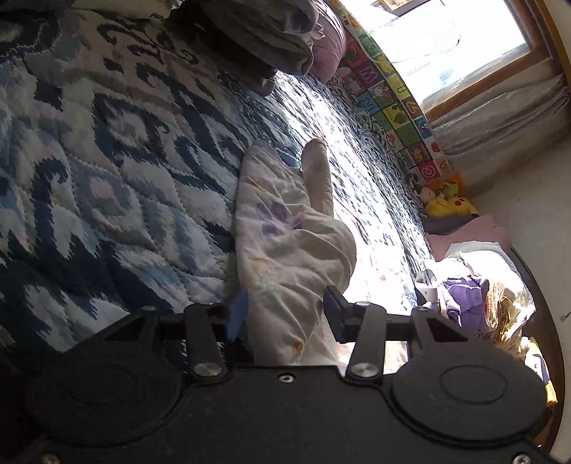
range offset the surface at (x=463, y=104) behind the surface at (x=110, y=286):
1.29 metres
distance from the surface at (x=110, y=286) to the surface at (x=358, y=46):
1.77 metres
range delta the surface at (x=438, y=169) minus the surface at (x=358, y=46):
0.39 metres
the surface at (x=65, y=195)/the surface at (x=469, y=124) closer to camera:
the surface at (x=65, y=195)
